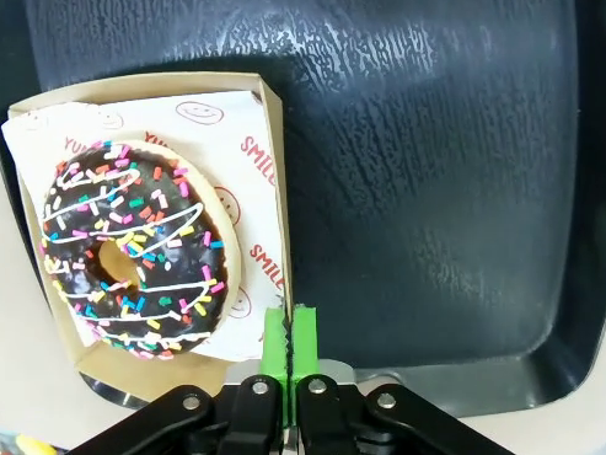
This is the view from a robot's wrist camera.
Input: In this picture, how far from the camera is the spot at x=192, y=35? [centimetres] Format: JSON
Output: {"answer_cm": 16.9}
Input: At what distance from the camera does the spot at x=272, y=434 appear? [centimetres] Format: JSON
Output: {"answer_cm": 8.5}
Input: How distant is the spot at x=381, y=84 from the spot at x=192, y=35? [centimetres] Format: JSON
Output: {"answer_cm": 8.0}
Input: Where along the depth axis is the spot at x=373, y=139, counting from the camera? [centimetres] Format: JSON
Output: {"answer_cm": 17.9}
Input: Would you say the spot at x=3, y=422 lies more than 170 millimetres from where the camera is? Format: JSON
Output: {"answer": true}
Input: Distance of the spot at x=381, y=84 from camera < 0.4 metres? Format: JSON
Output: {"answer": true}
